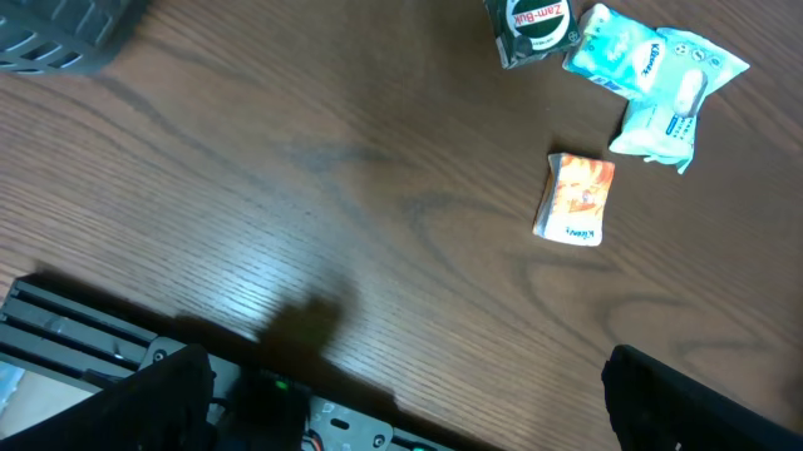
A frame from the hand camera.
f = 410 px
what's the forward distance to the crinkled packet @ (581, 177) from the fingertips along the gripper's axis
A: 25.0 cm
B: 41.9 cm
A

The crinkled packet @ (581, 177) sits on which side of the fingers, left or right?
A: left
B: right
B

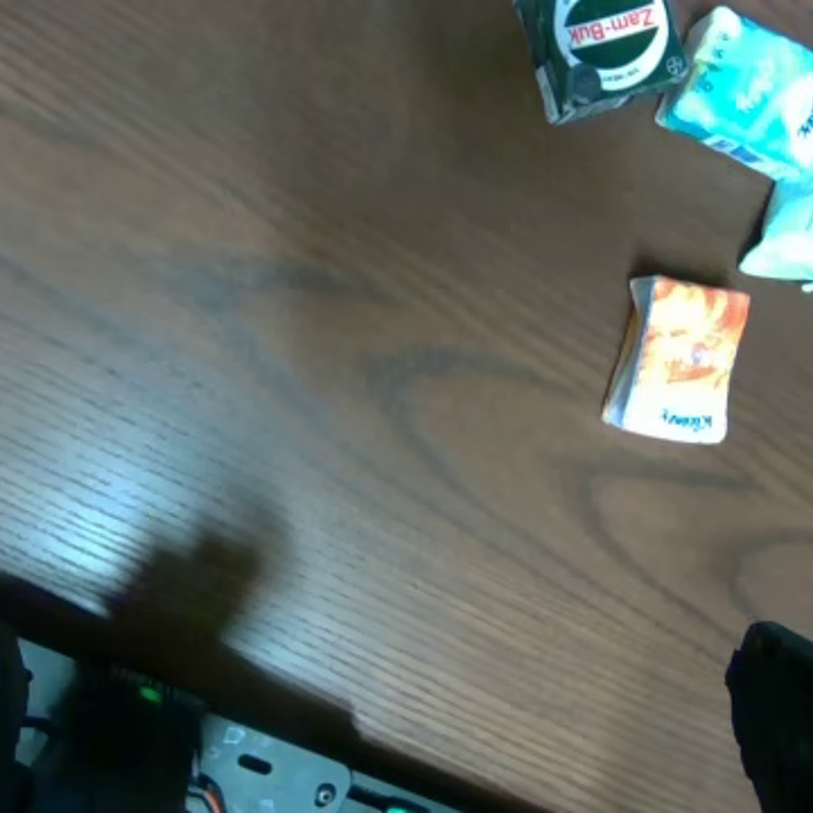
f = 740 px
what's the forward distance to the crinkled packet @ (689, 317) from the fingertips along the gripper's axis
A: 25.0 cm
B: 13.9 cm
A

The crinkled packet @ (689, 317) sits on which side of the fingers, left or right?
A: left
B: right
B

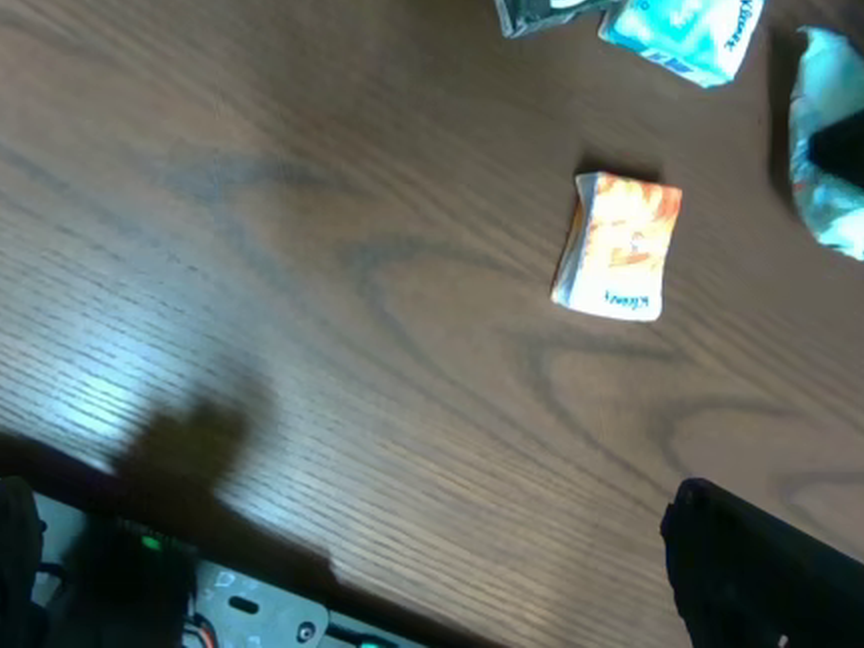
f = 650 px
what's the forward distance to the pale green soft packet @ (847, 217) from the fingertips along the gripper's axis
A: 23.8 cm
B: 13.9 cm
A

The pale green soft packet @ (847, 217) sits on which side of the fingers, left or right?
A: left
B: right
B

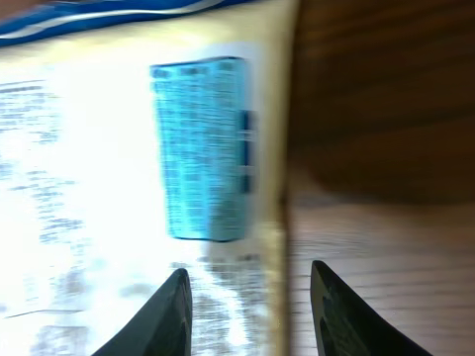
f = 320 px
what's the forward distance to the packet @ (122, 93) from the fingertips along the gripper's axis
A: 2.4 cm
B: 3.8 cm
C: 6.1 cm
C

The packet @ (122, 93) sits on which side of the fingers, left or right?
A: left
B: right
A

